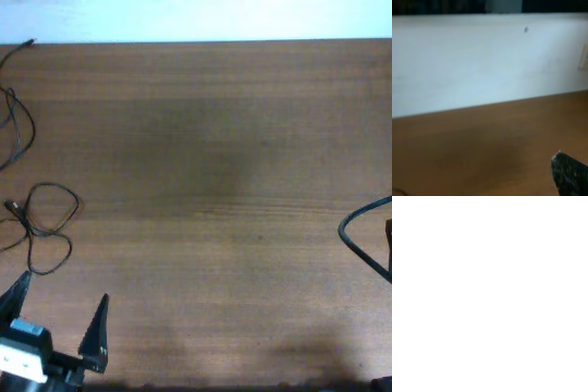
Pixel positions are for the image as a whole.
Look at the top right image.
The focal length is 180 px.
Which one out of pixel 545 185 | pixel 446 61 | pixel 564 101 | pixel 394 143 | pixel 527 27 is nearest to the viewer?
pixel 545 185

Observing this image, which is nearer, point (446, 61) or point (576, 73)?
point (446, 61)

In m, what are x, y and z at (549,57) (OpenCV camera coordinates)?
(0.277, -0.193, 0.870)

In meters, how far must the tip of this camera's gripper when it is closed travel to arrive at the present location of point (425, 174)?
0.448

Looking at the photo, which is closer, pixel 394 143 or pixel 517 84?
pixel 394 143

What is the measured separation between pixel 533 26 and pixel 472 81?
34.8 cm

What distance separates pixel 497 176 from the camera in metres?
0.489

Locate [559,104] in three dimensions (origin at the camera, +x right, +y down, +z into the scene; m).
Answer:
(0.333, 0.030, 0.892)

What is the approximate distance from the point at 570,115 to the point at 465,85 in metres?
0.475

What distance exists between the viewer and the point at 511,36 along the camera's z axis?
754mm

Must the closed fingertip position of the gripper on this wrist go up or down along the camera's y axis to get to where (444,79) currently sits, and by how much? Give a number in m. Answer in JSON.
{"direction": "up", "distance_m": 0.110}

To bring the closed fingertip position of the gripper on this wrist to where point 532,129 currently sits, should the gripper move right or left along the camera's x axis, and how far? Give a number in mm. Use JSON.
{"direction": "right", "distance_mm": 169}

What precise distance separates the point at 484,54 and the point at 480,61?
0.034 m

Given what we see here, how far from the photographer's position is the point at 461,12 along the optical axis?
27.01 inches

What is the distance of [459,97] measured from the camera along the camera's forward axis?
78.5 centimetres

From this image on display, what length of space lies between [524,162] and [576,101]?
53.7 centimetres

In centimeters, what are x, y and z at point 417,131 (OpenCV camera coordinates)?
(-27.0, 12.5, 63.7)

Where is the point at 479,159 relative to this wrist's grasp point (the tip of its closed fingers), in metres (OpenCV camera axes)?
(-0.021, 0.154, 0.442)

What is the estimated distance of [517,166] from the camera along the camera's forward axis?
0.523 meters

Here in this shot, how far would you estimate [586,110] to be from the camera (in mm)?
850

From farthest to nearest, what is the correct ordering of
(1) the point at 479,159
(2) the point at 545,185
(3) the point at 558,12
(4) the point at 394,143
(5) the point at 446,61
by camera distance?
(3) the point at 558,12 > (5) the point at 446,61 > (4) the point at 394,143 > (1) the point at 479,159 > (2) the point at 545,185

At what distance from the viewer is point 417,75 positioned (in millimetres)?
672

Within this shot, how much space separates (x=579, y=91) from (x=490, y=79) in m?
0.551

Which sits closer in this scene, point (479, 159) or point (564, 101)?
point (479, 159)

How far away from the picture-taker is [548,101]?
36.12 inches

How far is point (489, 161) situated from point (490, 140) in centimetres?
9.8

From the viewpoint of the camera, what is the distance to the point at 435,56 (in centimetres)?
66.9
